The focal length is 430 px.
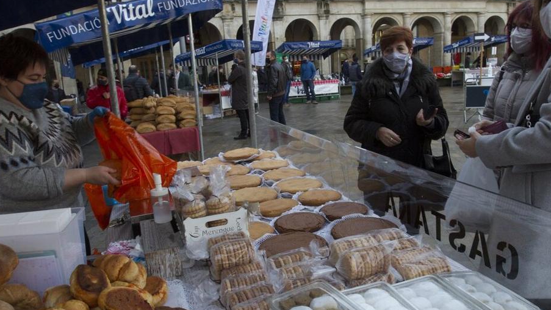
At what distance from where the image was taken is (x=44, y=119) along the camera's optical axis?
241 centimetres

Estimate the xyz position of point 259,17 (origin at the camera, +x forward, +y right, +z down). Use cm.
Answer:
(894, -33, -282)

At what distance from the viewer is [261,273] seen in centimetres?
165

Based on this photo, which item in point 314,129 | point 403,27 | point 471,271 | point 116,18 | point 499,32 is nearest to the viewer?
point 471,271

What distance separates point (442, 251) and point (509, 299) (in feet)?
2.06

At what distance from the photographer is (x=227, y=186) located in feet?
7.39

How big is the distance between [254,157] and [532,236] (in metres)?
2.71

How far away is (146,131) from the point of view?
6.55 m

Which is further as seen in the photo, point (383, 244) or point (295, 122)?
point (295, 122)

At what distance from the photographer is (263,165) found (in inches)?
145

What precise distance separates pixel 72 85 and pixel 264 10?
63.5 ft

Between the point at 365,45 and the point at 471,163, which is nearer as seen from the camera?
the point at 471,163

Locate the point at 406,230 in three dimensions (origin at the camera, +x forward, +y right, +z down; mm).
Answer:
(2241, 699, 406)

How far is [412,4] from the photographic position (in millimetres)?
31481

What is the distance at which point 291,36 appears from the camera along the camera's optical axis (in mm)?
35820

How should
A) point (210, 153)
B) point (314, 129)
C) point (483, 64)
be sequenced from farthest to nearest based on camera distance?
point (483, 64) → point (314, 129) → point (210, 153)

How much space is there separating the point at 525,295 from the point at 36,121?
2.42 meters

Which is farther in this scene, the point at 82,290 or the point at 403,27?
the point at 403,27

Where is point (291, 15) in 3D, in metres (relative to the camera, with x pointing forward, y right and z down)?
(29.70, 1.12, -9.56)

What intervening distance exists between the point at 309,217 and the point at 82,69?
29.6 m

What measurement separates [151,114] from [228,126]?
6.43m

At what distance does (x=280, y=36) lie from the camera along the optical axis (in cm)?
2941

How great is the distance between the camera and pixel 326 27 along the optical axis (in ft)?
99.9
